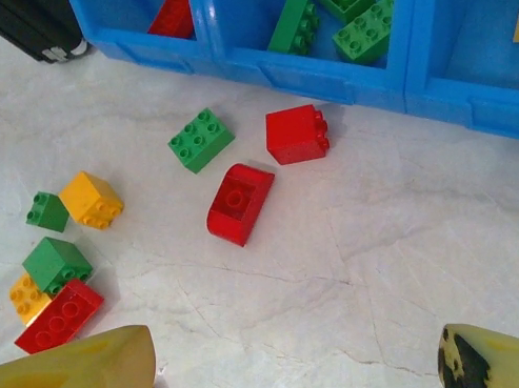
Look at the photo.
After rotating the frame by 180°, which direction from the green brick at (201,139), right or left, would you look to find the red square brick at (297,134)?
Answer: left
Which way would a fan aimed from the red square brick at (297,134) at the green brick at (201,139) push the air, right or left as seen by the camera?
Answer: left
